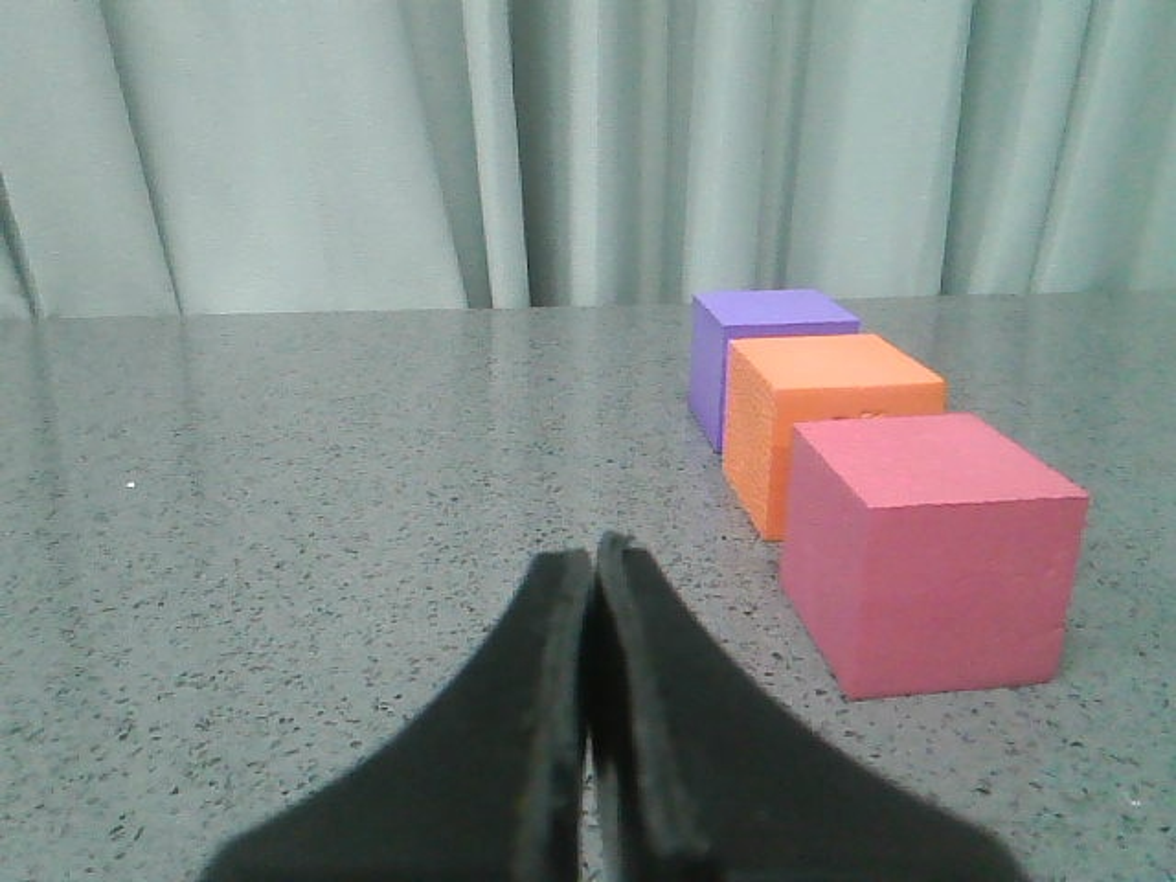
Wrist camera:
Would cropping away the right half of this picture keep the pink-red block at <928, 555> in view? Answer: No.
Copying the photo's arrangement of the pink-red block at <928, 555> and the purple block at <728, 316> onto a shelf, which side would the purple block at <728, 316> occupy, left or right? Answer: Left.
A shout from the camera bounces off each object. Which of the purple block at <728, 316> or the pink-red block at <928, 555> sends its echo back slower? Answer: The purple block.
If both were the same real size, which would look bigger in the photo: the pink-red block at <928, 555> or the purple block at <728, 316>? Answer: The pink-red block.
